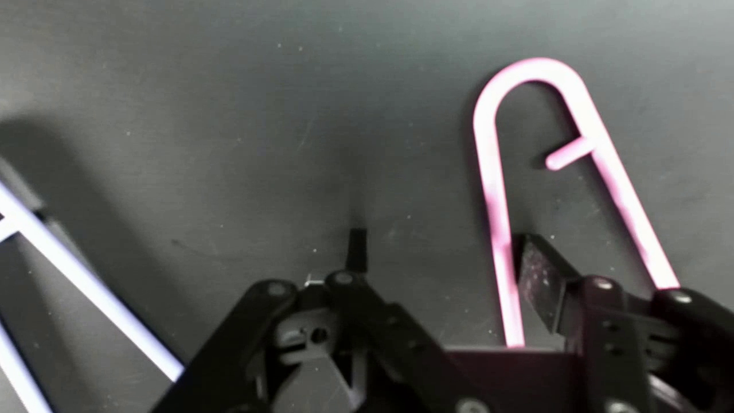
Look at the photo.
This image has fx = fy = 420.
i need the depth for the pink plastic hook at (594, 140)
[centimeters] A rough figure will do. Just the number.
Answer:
15
